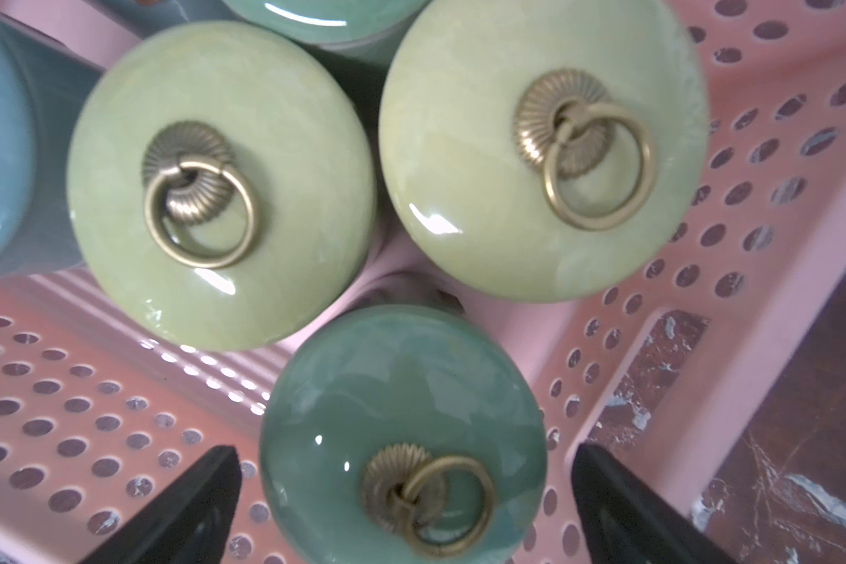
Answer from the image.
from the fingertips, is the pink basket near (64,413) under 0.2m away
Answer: Yes.
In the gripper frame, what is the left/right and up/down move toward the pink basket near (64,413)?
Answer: Left: 0.139m, down: 0.029m.
